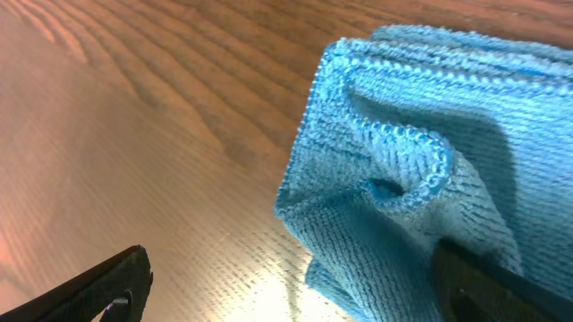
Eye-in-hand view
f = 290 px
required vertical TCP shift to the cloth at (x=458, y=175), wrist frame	32 mm up
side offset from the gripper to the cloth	51 mm to the right
